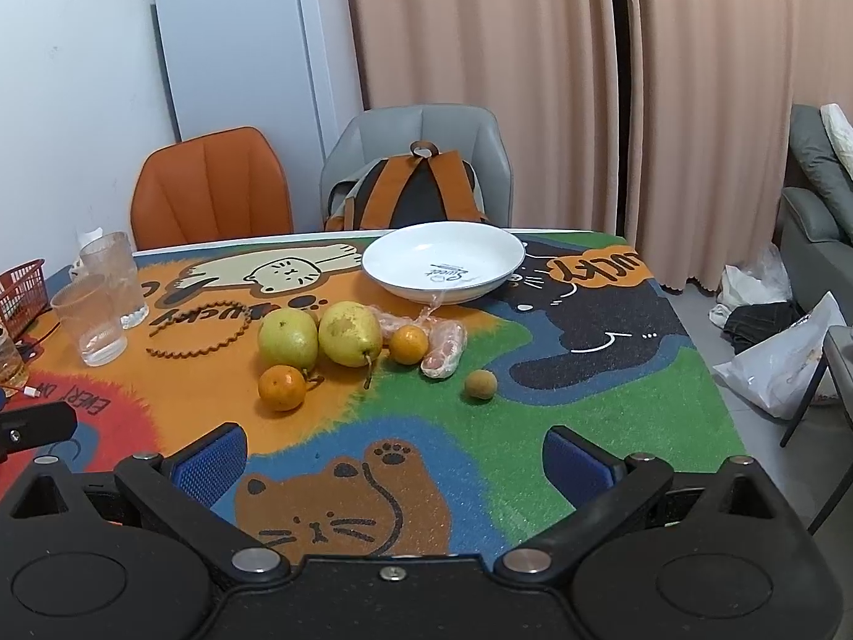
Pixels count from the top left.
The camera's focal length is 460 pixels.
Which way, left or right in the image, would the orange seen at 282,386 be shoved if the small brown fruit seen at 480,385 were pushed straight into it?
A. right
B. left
B. left
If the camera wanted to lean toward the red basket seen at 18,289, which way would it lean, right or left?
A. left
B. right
A. left
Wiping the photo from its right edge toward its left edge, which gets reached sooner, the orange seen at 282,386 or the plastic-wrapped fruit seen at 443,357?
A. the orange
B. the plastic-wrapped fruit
B. the plastic-wrapped fruit
